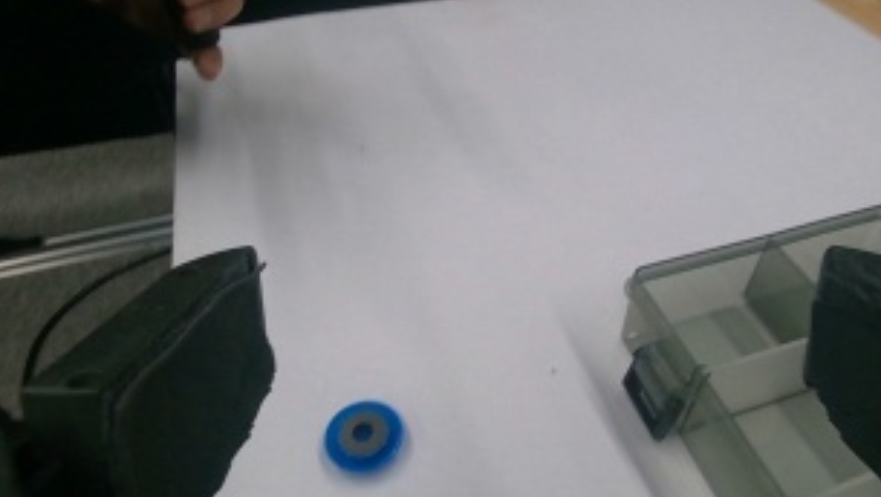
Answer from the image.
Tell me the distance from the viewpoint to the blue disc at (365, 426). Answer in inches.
about 9.2 inches
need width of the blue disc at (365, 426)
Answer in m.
about 0.029 metres
